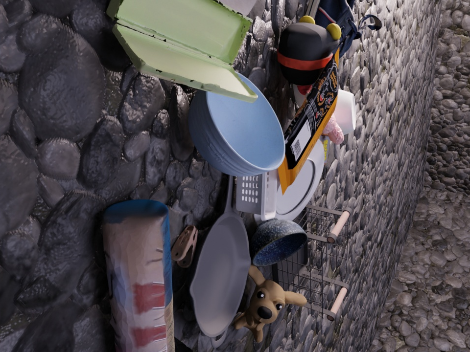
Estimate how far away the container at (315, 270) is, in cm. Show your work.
Edge pixels: (328, 208), (329, 320)
Real size ≈ 24.9 cm
Size in the image = √((329 − 328)² + (320 − 208)²) = 112 px
Focal length ≈ 450 px
Distance = focal length × real size / size in the image = 450 × 24.9 / 112 = 100.0 cm
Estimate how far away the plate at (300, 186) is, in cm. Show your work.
Edge pixels: (321, 136), (275, 217)
Real size ≈ 18.1 cm
Size in the image = √((321 − 275)² + (217 − 136)²) = 93 px
Distance = focal length × real size / size in the image = 450 × 18.1 / 93 = 87.6 cm
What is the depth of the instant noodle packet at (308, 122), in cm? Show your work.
Edge pixels: (337, 53), (282, 192)
Real size ≈ 25.6 cm
Size in the image = √((337 − 282)² + (192 − 53)²) = 149 px
Distance = focal length × real size / size in the image = 450 × 25.6 / 149 = 77.3 cm
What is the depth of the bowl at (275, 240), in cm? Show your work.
Edge pixels: (250, 242), (305, 241)
Real size ≈ 10.4 cm
Size in the image = √((305 − 250)² + (242 − 241)²) = 55 px
Distance = focal length × real size / size in the image = 450 × 10.4 / 55 = 85.1 cm
